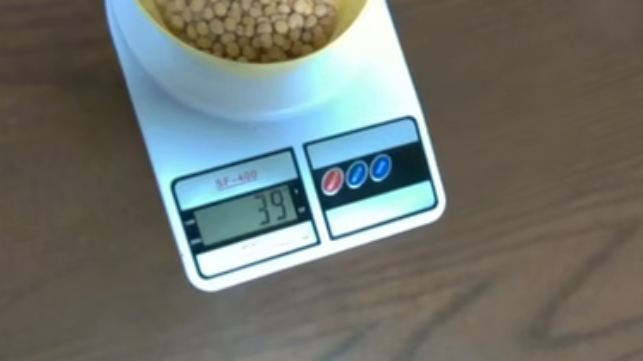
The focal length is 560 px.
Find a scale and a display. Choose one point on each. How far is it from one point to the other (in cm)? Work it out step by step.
Scale: at (298, 184), depth ≈ 30.7 cm
Display: at (229, 220), depth ≈ 29.9 cm
Offset across the image ≈ 4.1 cm
Depth offset = 30.7 - 29.9 = 0.8 cm
Total distance = √(offset across the image² + depth offset²) = √(4.1² + 0.8²) = 4.2 cm
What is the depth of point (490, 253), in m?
0.347
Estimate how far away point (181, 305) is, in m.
0.307
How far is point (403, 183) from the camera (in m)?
0.321
